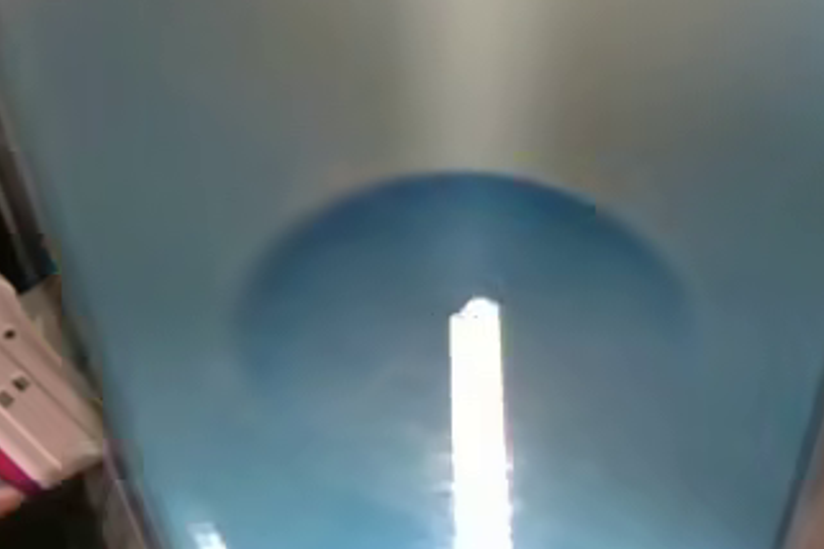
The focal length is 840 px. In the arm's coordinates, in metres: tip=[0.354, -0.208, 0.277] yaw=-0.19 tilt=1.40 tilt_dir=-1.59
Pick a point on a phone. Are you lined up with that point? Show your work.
Phone: pixel (460, 180)
Spot straight below the gripper: (500, 491)
Error right in the picture ≈ 0.023 m (measured parallel to the ground, though from here the point appears left of the landing spot)
Error up in the picture ≈ 0.011 m
Picture right, in the arm's axes = (cos(yaw), sin(yaw)) = (cos(-0.19), sin(-0.19)) = (0.982, -0.189)
Picture up, in the arm's axes = (-sin(yaw), cos(yaw)) = (0.189, 0.982)
Move = error right × picture right + error up × picture up = 0.023 × (0.982, -0.189) + 0.011 × (0.189, 0.982) = (0.025, 0.006) m
New position = tip + move = (0.354, -0.208) + (0.025, 0.006) = (0.379, -0.202) m
Distance to move = √(0.025² + 0.006²) = 0.026 m
Lined up (within 0.02 m)? 0.026 ≥ 0.02, so no
